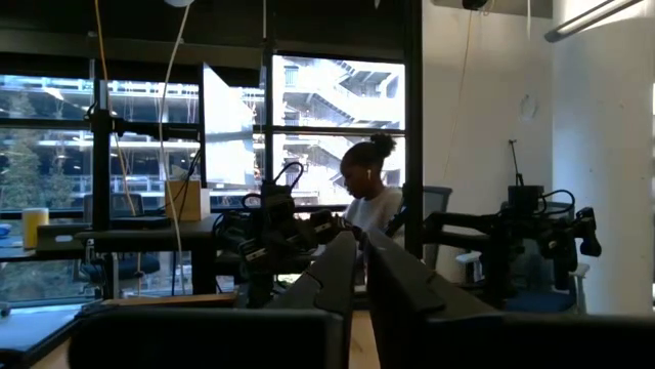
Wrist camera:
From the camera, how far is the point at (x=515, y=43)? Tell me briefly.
About 2.60 meters from the camera.

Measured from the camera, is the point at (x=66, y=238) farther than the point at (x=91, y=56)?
No.

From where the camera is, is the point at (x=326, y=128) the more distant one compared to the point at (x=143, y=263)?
Yes.

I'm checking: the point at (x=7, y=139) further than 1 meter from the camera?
Yes.

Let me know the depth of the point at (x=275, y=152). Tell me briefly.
The point at (x=275, y=152) sits about 2.98 meters away.

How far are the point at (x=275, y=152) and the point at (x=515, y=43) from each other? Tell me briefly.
roughly 2.16 meters

